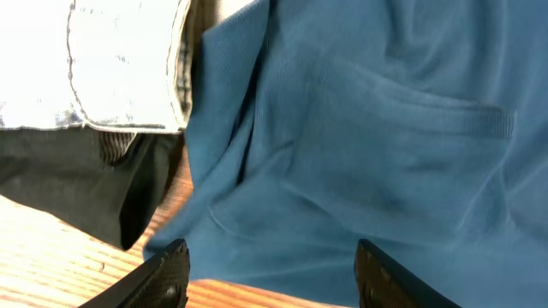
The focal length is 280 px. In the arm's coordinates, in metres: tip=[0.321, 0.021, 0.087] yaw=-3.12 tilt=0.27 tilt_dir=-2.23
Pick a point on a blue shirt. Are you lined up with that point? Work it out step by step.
Blue shirt: at (368, 138)
Going straight down, the gripper lands at: (248, 168)
Gap right in the image ≈ 0.085 m
Gap up in the image ≈ 0.019 m
Image right, in the arm's axes = (cos(yaw), sin(yaw)) = (cos(-3.12), sin(-3.12)) = (-1.000, -0.022)
Image up, in the arm's axes = (-sin(yaw), cos(yaw)) = (0.022, -1.000)
Move = gap right * image right + gap up * image up = 0.085 * (-1.000, -0.022) + 0.019 * (0.022, -1.000) = (-0.085, -0.021) m
Target = tip + move = (0.321, 0.021) + (-0.085, -0.021) = (0.236, 0.000) m
Distance to move = sqrt((-0.085)^2 + (-0.021)^2) = 0.088 m
Lined up (within 0.02 m)? 0.088 >= 0.02, so no
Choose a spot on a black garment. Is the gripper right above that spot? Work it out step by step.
Black garment: at (78, 188)
Going straight down, the gripper lands at: (248, 168)
Gap right in the image ≈ -0.090 m
Gap up in the image ≈ 0.003 m
Image right, in the arm's axes = (cos(yaw), sin(yaw)) = (cos(-3.12), sin(-3.12)) = (-1.000, -0.022)
Image up, in the arm's axes = (-sin(yaw), cos(yaw)) = (0.022, -1.000)
Move = gap right * image right + gap up * image up = -0.090 * (-1.000, -0.022) + 0.003 * (0.022, -1.000) = (0.090, -0.001) m
Target = tip + move = (0.321, 0.021) + (0.090, -0.001) = (0.411, 0.020) m
Distance to move = sqrt(0.090^2 + (-0.001)^2) = 0.090 m
Lined up (within 0.02 m)? 0.090 >= 0.02, so no
